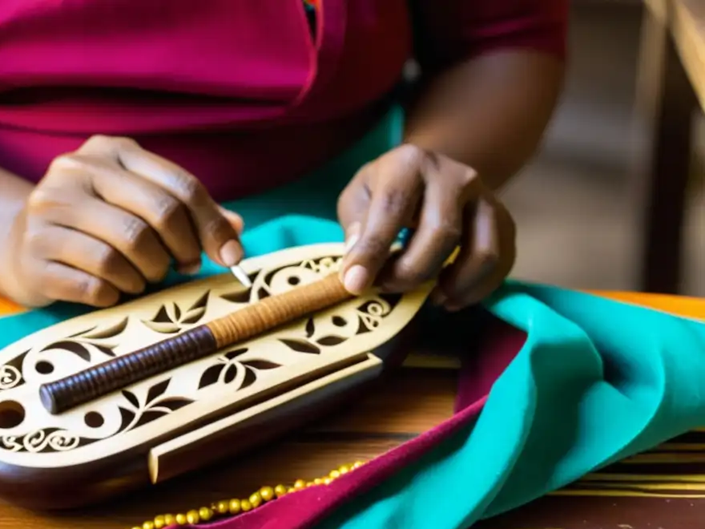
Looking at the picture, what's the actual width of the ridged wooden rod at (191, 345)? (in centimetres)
1.3
